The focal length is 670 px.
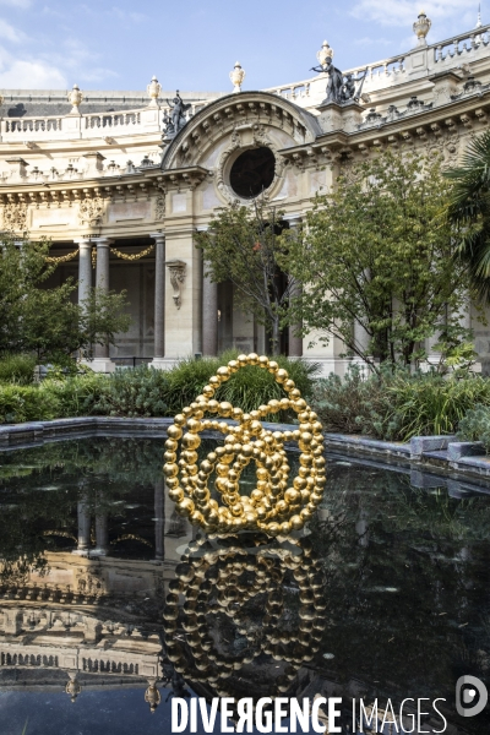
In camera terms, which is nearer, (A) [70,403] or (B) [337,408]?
(B) [337,408]

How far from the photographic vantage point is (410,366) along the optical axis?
48.3 ft

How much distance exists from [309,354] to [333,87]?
924 cm

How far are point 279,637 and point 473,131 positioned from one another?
745 inches

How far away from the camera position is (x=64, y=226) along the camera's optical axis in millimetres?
28844

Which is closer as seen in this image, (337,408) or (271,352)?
(337,408)

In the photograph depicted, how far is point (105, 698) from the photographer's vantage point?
117 inches

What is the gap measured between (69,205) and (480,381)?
22.1 metres

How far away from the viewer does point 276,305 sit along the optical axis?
17.1 m

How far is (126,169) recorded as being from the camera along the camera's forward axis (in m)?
28.0

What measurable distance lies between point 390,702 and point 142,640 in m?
1.30

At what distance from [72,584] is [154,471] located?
440 centimetres

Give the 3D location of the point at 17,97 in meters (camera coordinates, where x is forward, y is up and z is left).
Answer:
(40.25, 16.19, 13.62)

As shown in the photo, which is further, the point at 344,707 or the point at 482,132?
the point at 482,132

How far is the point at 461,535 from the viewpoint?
557 cm

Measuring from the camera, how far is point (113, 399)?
49.8ft

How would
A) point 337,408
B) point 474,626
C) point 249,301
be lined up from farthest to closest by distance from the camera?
point 249,301 > point 337,408 > point 474,626

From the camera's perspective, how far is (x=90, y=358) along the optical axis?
81.5 feet

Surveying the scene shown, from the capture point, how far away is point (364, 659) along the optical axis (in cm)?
320

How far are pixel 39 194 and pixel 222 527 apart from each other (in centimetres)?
2655

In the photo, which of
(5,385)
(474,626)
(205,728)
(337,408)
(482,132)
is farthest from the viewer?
(482,132)

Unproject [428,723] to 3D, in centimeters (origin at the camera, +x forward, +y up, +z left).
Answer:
(271, -144, -74)

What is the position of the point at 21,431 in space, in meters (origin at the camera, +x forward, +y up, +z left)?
(11.88, -1.14, 3.96)
